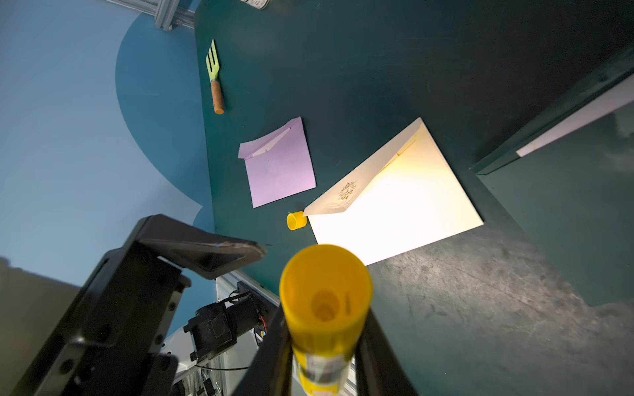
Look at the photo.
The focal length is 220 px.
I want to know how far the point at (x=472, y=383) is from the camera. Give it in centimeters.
21.8 centimeters
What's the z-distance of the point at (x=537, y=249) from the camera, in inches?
6.9 inches
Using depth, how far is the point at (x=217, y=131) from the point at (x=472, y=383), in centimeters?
66.3 centimeters
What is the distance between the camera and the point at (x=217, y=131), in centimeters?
61.0 centimeters
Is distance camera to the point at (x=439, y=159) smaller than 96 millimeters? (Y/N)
N
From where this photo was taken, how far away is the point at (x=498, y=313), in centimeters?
19.7 centimeters
